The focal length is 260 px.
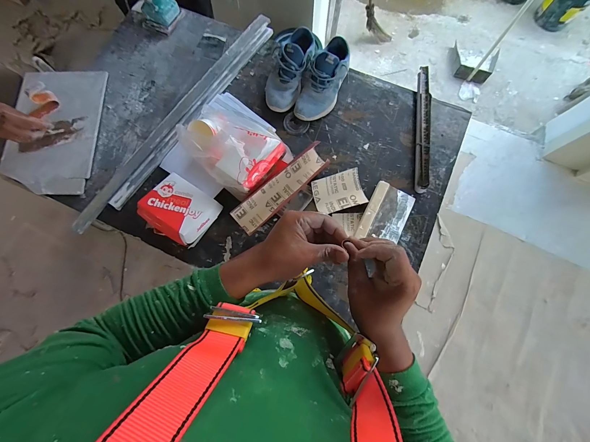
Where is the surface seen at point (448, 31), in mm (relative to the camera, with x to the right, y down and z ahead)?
(1185, -1462, 2013)

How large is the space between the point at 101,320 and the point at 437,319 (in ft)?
4.93

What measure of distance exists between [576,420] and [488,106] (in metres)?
1.88

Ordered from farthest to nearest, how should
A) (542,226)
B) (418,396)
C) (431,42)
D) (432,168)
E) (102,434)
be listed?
(431,42), (542,226), (432,168), (418,396), (102,434)

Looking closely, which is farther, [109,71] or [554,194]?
[554,194]

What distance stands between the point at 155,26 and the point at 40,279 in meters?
1.48

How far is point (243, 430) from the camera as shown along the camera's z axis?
209 mm

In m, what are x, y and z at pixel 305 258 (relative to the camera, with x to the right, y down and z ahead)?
(0.014, 0.048, 0.337)

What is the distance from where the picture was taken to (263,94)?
32.59 inches

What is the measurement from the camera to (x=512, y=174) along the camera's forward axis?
1.61 meters

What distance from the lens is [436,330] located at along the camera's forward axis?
4.490ft

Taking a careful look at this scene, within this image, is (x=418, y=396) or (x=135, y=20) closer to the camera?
(x=418, y=396)

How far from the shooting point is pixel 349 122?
81.3cm

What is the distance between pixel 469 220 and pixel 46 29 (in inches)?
120.97

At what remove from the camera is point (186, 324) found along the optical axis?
346 millimetres

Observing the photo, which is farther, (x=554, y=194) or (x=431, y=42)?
(x=431, y=42)

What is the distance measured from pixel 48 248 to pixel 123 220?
1189 millimetres

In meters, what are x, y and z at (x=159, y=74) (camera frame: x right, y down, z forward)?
(-0.440, -0.478, 0.848)

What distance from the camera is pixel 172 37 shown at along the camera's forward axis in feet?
2.86

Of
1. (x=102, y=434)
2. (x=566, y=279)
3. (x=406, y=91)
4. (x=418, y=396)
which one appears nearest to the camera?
(x=102, y=434)

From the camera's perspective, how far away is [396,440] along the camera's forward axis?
232mm

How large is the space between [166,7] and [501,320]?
2.01 meters

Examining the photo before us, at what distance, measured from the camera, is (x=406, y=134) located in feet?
2.63
